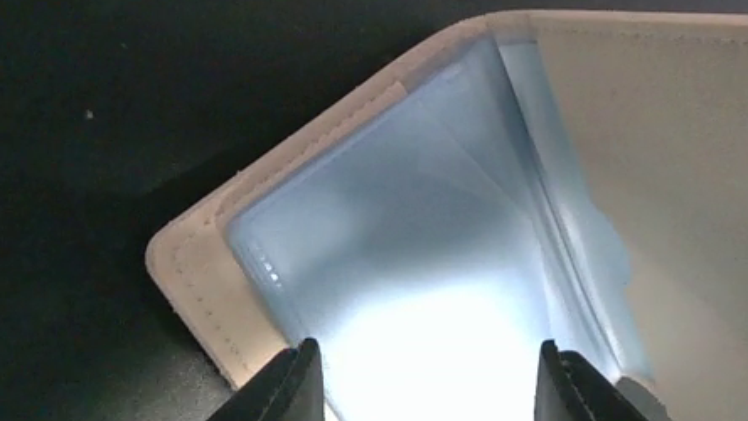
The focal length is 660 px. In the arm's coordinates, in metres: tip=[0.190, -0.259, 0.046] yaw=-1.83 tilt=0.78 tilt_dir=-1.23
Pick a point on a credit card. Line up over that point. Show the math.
Credit card: at (410, 285)
Spot straight below the gripper: (330, 335)
Offset right in the image ≈ 0.016 m
Offset up in the image ≈ 0.007 m
Image right, in the arm's axes = (cos(yaw), sin(yaw)) = (cos(-1.83), sin(-1.83)) = (-0.256, -0.967)
Image up, in the arm's axes = (-sin(yaw), cos(yaw)) = (0.967, -0.256)
Move = offset right * image right + offset up * image up = 0.016 * (-0.256, -0.967) + 0.007 * (0.967, -0.256) = (0.003, -0.017) m
New position = tip + move = (0.190, -0.259) + (0.003, -0.017) = (0.193, -0.276) m
Length of the move = sqrt(0.003^2 + (-0.017)^2) = 0.017 m
Lined up to begin with (within 0.02 m)? 0.017 < 0.02, so yes
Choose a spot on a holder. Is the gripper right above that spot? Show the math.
Holder: at (694, 169)
Spot straight below the gripper: (330, 335)
Offset right in the image ≈ 0.031 m
Offset up in the image ≈ 0.031 m
Image right, in the arm's axes = (cos(yaw), sin(yaw)) = (cos(-1.83), sin(-1.83)) = (-0.256, -0.967)
Image up, in the arm's axes = (-sin(yaw), cos(yaw)) = (0.967, -0.256)
Move = offset right * image right + offset up * image up = 0.031 * (-0.256, -0.967) + 0.031 * (0.967, -0.256) = (0.022, -0.038) m
New position = tip + move = (0.190, -0.259) + (0.022, -0.038) = (0.212, -0.297) m
Length of the move = sqrt(0.022^2 + (-0.038)^2) = 0.044 m
Lined up (within 0.02 m)? 0.044 >= 0.02, so no
